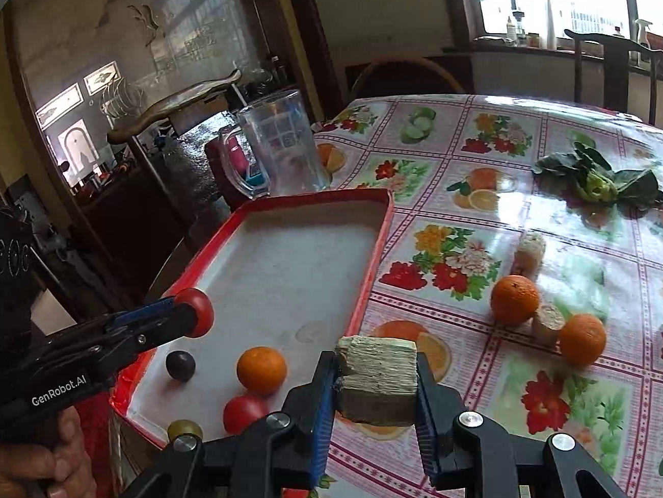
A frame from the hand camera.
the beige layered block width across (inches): 1.1
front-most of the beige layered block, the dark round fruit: beige layered block
